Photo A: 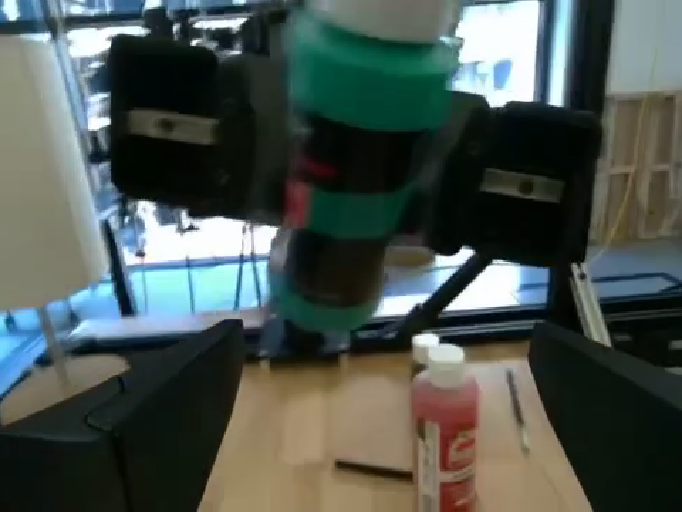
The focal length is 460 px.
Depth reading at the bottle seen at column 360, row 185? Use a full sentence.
In this image, the depth of the bottle seen at column 360, row 185 is roughly 9 cm.
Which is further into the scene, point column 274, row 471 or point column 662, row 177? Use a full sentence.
When point column 274, row 471 and point column 662, row 177 are compared by camera distance, the farther is point column 662, row 177.
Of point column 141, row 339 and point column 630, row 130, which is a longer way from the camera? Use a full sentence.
Of point column 141, row 339 and point column 630, row 130, the camera is farther from point column 630, row 130.
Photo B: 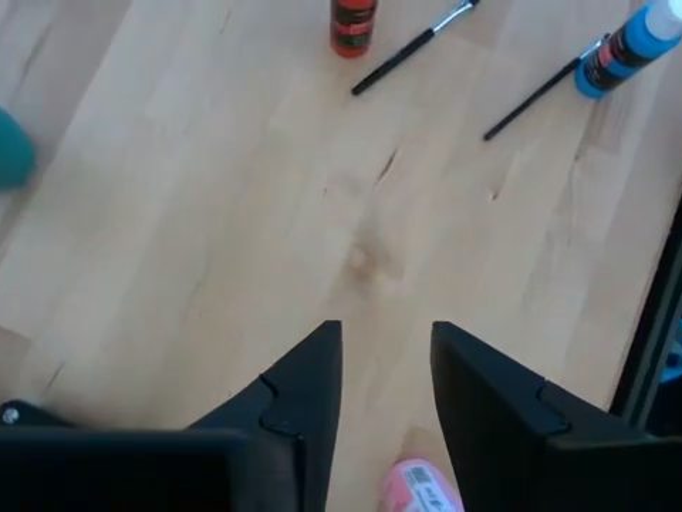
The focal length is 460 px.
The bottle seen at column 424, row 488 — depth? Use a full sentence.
The bottle seen at column 424, row 488 sits 29 cm from the camera.
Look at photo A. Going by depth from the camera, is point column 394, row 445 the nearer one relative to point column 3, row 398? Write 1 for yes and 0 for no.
1
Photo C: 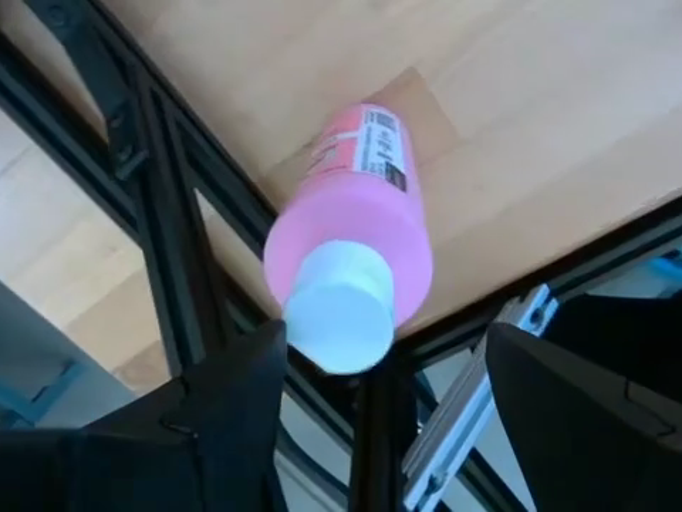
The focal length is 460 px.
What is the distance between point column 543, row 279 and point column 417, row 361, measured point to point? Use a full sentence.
The distance of point column 543, row 279 from point column 417, row 361 is about 10 cm.
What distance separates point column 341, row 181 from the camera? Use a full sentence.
Point column 341, row 181 is at a depth of 13 cm.
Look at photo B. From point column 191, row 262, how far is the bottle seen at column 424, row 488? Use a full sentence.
The distance separating point column 191, row 262 and the bottle seen at column 424, row 488 is roughly 23 cm.
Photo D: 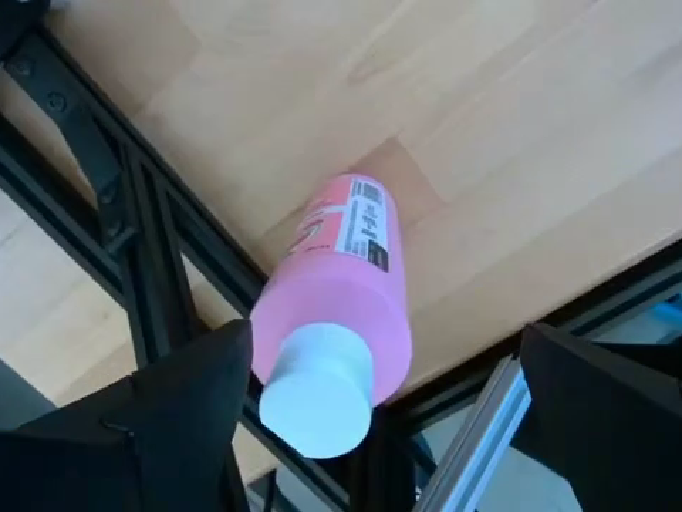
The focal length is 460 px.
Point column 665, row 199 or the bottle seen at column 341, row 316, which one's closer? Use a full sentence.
When the bottle seen at column 341, row 316 and point column 665, row 199 are compared by distance to the camera, the closer is the bottle seen at column 341, row 316.
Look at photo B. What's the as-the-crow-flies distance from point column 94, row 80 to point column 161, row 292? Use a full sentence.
Point column 161, row 292 lies at a distance from point column 94, row 80 of about 17 cm.
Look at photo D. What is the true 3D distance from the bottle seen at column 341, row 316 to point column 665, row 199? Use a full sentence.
A string stretched from the bottle seen at column 341, row 316 to point column 665, row 199 would measure 22 cm.
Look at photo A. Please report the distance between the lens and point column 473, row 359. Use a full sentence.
The distance from the camera to point column 473, row 359 is 61 cm.
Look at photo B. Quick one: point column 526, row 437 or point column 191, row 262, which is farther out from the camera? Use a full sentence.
Between point column 191, row 262 and point column 526, row 437, the greater distance from the camera belongs to point column 191, row 262.
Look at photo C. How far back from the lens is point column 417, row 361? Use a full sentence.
The distance between the lens and point column 417, row 361 is 31 cm.
